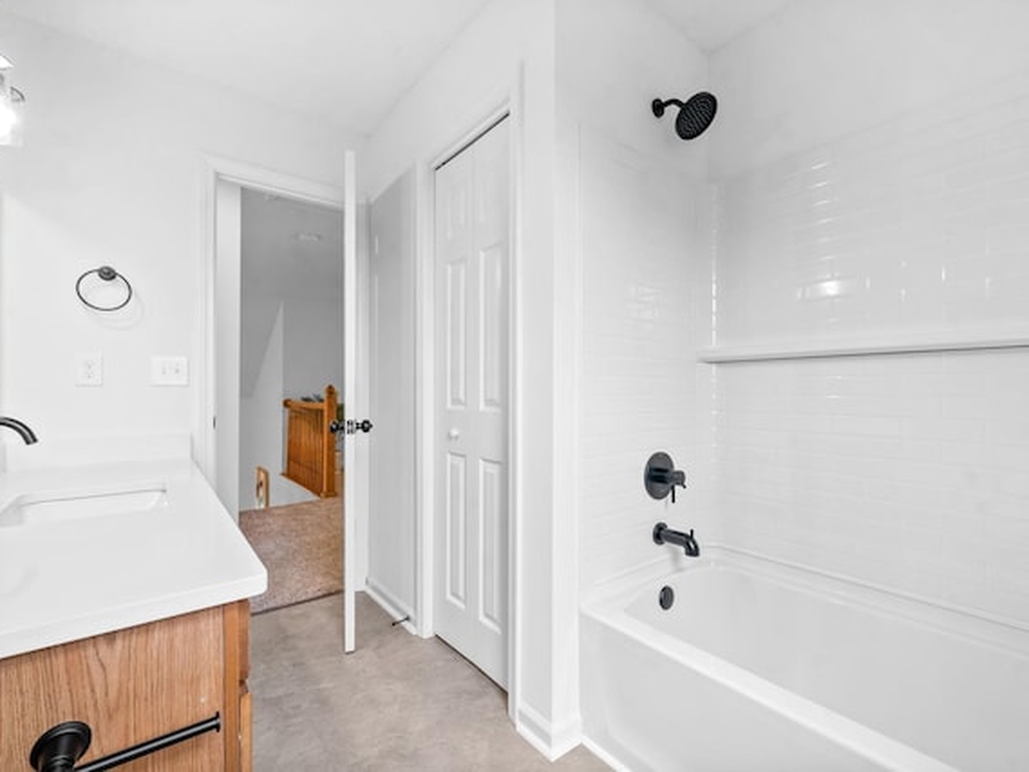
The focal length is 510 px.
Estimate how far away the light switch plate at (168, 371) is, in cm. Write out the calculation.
Opposite edges: (152, 371), (188, 371)
Actual span ≈ 15.4 cm
Span in the image = 188 - 152 = 36 px
Depth = focal length * actual span / span in the image = 510 * 15.4 / 36 = 218.2 cm
